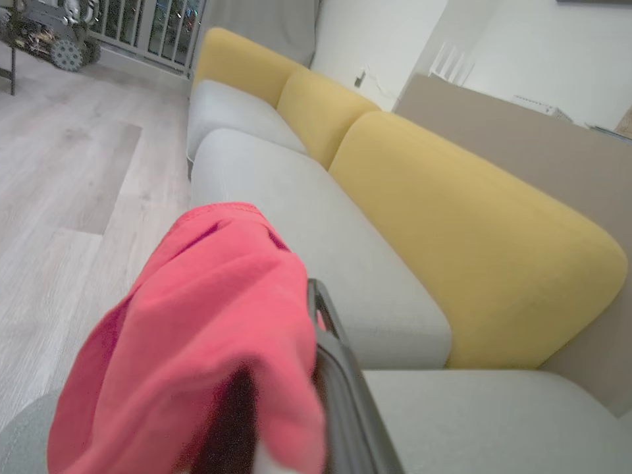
How distant is the surface at x=355, y=219 from the surface at x=399, y=154? (Unit: cm) Answer in a sentence.
The Euclidean distance from the surface at x=399, y=154 to the surface at x=355, y=219 measures 32.2 cm.
Work out how far the surface at x=327, y=271 is from the camera's viewpoint. (Unit: cm) Answer in a sentence.
The depth of the surface at x=327, y=271 is 73.6 cm.
Need depth of the surface at x=355, y=219 from the camera. (Unit: cm) Answer in a sentence.
The surface at x=355, y=219 has a depth from the camera of 109.8 cm.
Which sits in front relative to the camera, the surface at x=495, y=65 or the surface at x=461, y=180? Answer in a sentence.
Depth-wise, of the surface at x=495, y=65 and the surface at x=461, y=180, the nearer is the surface at x=461, y=180.
How far does the surface at x=550, y=373 lie from the point of view of this shot? (Unit: cm) Answer in a sentence.
The depth at the surface at x=550, y=373 is 85.3 cm.
I'd like the distance from the camera to the surface at x=399, y=154. (Unit: cm) Answer in a sentence.
Looking through the camera, the surface at x=399, y=154 is about 121.9 cm away.
Work out how far the surface at x=495, y=65 is from the surface at x=327, y=271. (Unit: cm) Answer in a sentence.
The 3D distance between the surface at x=495, y=65 and the surface at x=327, y=271 comes to 168.7 cm.
For this image, determine the depth of the surface at x=539, y=202. (Unit: cm) Answer in a sentence.
Measured from the camera, the surface at x=539, y=202 is 80.8 cm away.
